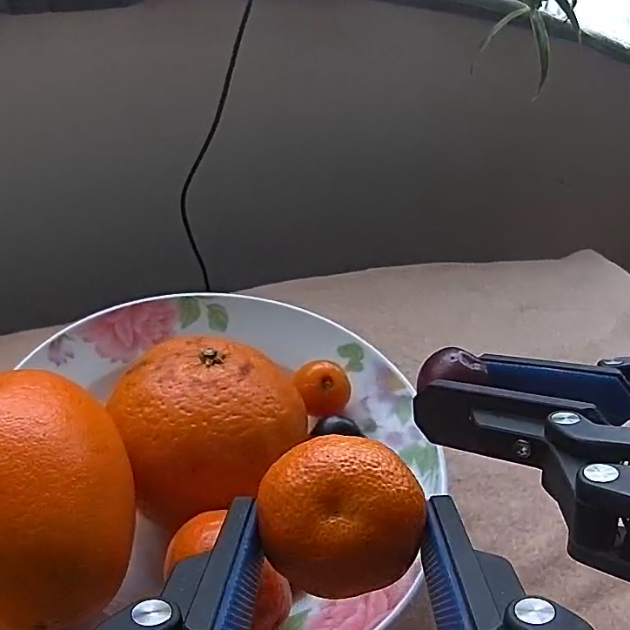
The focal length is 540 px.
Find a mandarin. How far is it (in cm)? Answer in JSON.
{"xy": [337, 535], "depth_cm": 10.1}
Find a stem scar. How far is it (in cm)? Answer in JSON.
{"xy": [211, 358], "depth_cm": 17.2}
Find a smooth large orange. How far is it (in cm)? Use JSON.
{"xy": [28, 500], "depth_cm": 10.3}
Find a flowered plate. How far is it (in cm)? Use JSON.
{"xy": [110, 335], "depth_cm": 22.4}
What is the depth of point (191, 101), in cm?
33.9
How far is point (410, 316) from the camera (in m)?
0.31
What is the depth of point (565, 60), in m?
0.44
